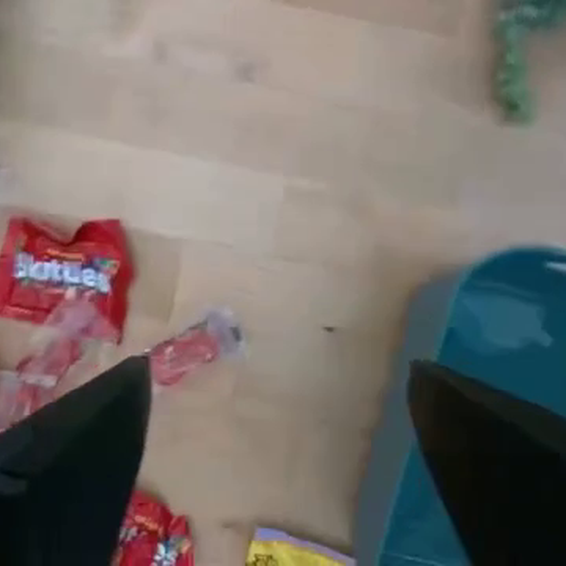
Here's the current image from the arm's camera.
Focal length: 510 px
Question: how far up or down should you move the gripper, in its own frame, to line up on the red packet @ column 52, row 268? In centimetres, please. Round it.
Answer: down 3 centimetres

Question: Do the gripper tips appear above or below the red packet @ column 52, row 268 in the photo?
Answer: below

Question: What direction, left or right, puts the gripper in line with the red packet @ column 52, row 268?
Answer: left

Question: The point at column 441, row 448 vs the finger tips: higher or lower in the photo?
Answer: lower

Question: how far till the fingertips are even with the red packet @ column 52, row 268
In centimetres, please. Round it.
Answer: 17 centimetres

